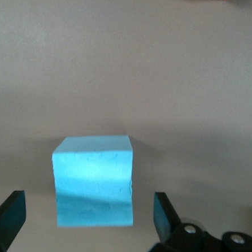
Question: In end-effector terms, how much left/right and up/down until the tool tip points at the block at 93,178? Give it in centimeters.
Answer: 0.1 centimeters to the right; 1.3 centimeters up.

